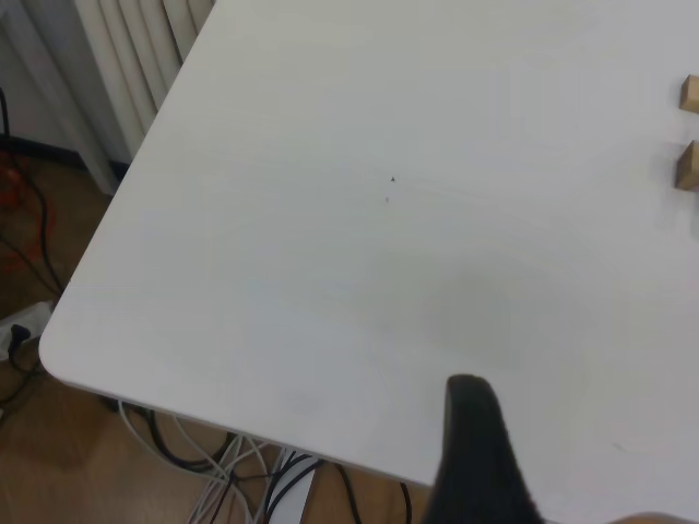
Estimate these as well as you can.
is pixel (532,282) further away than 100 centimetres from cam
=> No.
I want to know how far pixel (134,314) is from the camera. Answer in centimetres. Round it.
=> Somewhere near 52 centimetres.
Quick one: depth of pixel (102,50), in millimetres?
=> About 1012 millimetres from the camera.
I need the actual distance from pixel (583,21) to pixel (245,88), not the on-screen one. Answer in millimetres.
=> My estimate is 331 millimetres.
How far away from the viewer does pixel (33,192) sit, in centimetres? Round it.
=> Estimated at 185 centimetres.
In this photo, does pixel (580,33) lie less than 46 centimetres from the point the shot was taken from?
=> No.
